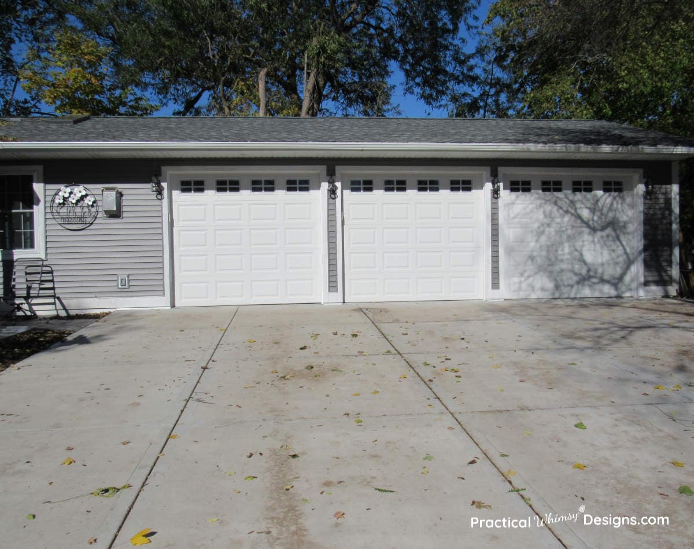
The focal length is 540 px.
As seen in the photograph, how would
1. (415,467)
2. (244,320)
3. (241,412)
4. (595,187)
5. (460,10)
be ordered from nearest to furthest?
1. (415,467)
2. (241,412)
3. (244,320)
4. (595,187)
5. (460,10)

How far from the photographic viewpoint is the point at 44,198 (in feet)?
28.6

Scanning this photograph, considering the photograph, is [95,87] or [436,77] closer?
[95,87]

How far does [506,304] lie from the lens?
9.04 metres

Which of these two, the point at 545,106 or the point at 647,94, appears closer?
the point at 647,94

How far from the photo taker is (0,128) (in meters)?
8.98

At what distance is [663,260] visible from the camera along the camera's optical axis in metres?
9.84

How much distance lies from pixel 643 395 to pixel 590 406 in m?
0.60

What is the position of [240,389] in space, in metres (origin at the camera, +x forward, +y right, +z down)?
(4.61, -0.91, 0.99)

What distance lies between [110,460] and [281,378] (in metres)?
1.85

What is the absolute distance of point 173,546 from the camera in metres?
2.38

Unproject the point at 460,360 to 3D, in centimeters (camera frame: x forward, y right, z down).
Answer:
(543, 115, 87)

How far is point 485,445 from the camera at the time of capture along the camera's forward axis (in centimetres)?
339

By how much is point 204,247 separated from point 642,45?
9.89 meters

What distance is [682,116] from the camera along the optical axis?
1195 centimetres

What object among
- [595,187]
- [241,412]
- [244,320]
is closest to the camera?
[241,412]

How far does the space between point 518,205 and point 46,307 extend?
819 centimetres

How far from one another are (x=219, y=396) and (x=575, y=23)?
9.21 meters

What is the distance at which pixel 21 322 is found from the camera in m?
8.08

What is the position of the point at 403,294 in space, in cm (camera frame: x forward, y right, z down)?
(940, 99, 35)

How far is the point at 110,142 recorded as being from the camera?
8305mm

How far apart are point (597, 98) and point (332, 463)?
14367 millimetres

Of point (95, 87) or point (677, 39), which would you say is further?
point (95, 87)
